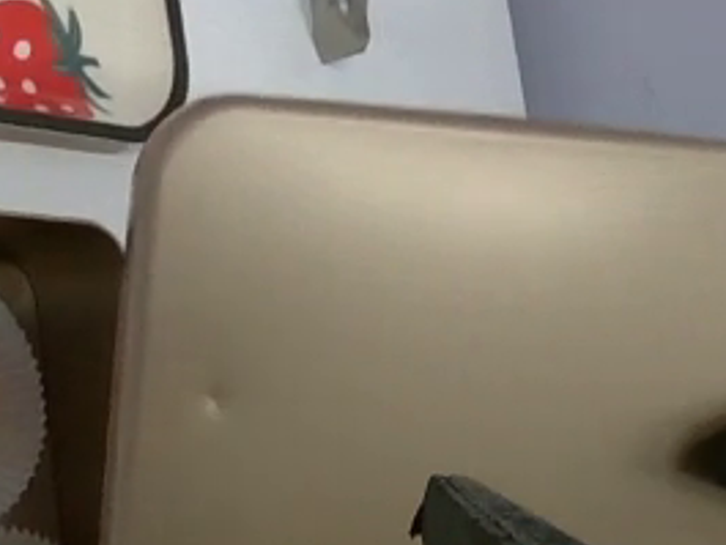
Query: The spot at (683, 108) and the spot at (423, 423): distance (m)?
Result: 0.63 metres
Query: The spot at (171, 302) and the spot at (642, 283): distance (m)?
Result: 0.11 metres
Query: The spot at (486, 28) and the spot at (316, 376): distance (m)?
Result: 0.60 metres
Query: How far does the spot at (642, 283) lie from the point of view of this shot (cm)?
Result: 27 centimetres
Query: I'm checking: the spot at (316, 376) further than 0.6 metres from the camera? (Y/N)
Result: N
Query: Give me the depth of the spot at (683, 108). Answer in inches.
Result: 33 inches
